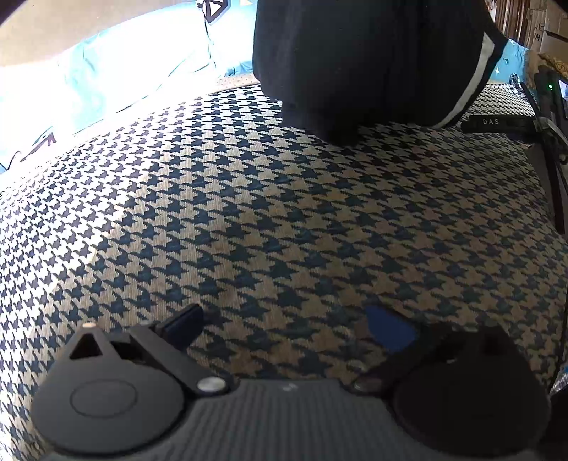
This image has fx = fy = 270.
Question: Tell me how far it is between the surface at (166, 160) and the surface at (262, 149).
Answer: 10.3 cm

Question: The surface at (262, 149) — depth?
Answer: 24.9 cm

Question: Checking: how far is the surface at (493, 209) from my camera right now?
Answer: 19.5 cm

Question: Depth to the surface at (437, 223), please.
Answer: 18.7 cm

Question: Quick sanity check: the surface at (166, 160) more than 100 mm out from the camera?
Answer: yes

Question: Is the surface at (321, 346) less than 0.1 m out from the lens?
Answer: no

